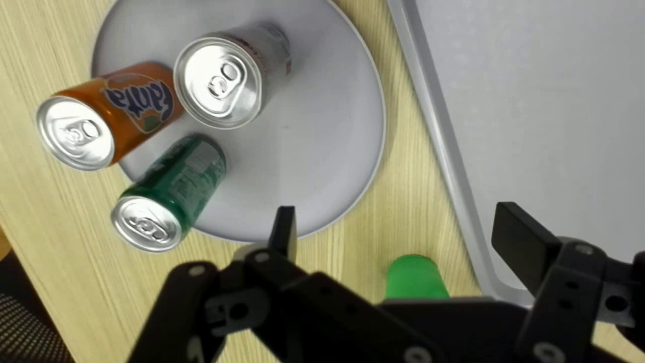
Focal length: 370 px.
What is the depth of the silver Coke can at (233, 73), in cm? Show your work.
Real span ≈ 5.5 cm
Endpoints: (224, 31), (245, 124)
Span in pixels = √((245 − 224)² + (124 − 31)²) = 95 px
Distance from the camera = focal length × real span ÷ span in pixels = 370 × 5.5 ÷ 95 = 21.4 cm
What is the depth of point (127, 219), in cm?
27.4
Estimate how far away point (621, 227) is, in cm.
35.6
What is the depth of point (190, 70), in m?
0.218
